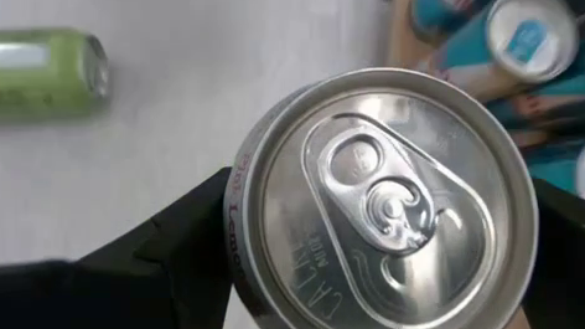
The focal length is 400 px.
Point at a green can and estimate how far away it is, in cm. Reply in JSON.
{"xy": [10, 75], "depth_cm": 27.3}
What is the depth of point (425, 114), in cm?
8.3
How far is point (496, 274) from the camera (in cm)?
7.5
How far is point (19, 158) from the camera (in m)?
0.33
